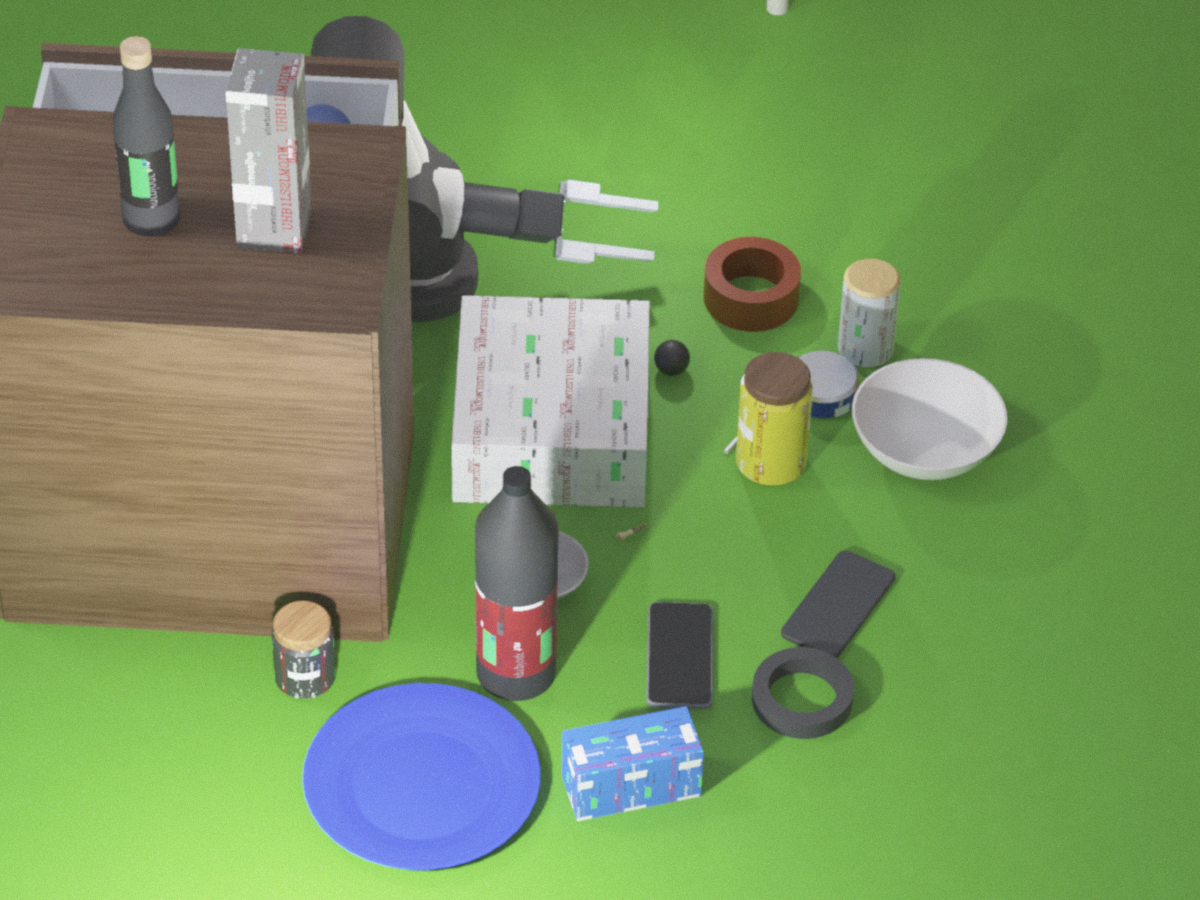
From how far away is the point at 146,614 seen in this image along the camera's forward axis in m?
4.09

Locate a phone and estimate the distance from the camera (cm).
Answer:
(680,655), 408.2 cm

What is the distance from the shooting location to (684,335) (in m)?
4.44

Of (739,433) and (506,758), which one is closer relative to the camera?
(506,758)

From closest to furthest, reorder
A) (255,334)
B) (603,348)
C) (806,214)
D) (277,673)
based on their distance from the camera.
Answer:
1. (255,334)
2. (277,673)
3. (603,348)
4. (806,214)

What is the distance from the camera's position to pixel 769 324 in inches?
174.80

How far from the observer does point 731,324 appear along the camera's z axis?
4.44m

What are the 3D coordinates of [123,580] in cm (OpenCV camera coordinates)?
(-51.8, 14.2, 404.7)

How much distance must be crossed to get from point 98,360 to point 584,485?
66.1cm

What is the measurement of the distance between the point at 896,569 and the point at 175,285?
2.990 ft

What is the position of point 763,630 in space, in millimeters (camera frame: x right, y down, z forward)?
(181, 200, 4120)

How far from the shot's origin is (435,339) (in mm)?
4425

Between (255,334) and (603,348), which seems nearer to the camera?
(255,334)

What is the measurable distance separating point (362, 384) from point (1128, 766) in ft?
3.04

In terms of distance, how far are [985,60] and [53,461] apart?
147.8 centimetres

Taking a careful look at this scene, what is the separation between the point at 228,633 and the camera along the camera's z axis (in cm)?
410.2

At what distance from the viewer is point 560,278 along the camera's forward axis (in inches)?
177.21

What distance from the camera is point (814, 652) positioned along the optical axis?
4.07 meters

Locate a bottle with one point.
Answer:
[516, 591]
